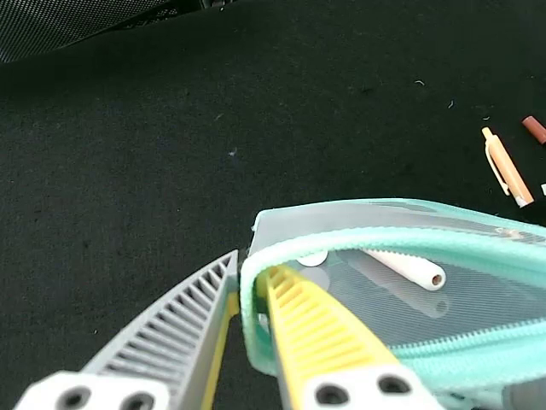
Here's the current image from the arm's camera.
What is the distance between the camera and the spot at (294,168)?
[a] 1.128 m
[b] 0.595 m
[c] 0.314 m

[c] 0.314 m

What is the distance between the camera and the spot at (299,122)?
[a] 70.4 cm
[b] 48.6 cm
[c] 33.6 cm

[c] 33.6 cm

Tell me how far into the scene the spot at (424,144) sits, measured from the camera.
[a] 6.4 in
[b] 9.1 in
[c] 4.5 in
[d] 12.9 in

[d] 12.9 in

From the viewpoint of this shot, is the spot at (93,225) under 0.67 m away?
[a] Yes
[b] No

[a] Yes

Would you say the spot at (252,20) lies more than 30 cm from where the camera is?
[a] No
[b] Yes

[b] Yes

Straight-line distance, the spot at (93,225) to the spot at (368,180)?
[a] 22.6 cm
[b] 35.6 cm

[a] 22.6 cm

